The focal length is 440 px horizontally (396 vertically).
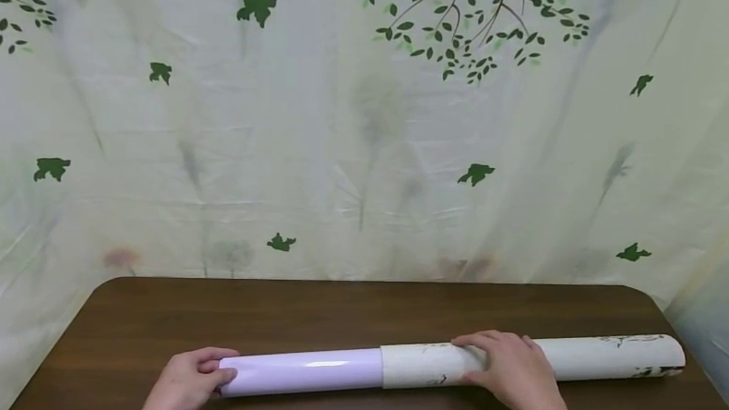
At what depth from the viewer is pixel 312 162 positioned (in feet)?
2.158

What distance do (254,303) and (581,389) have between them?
1.787 ft

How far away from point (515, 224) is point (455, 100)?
0.271 metres

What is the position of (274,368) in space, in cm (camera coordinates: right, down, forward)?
(-12.0, 24.1, 56.9)

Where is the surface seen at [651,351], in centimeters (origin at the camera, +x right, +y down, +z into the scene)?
(40.4, 22.9, 60.5)

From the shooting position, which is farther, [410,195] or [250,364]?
[410,195]

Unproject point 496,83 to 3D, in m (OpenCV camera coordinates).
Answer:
(0.166, -0.169, 0.575)

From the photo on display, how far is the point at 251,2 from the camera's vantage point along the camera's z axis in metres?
0.523

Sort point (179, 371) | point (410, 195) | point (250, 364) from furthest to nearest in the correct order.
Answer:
point (410, 195)
point (250, 364)
point (179, 371)

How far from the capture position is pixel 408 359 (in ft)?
1.931

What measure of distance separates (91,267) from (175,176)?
26.5 centimetres

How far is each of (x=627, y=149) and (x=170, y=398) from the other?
694mm

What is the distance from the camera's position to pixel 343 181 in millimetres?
678

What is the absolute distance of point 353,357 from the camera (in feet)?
1.921

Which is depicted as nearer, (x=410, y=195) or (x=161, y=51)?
(x=161, y=51)

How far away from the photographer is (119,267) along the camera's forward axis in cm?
78.8

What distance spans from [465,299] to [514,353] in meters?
0.280

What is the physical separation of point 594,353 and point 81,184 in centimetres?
79.8

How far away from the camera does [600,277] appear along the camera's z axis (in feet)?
2.607

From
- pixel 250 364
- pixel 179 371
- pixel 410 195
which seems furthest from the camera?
pixel 410 195

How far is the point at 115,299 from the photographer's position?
0.768 metres

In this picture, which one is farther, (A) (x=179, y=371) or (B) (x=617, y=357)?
(B) (x=617, y=357)

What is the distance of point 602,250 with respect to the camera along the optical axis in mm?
762
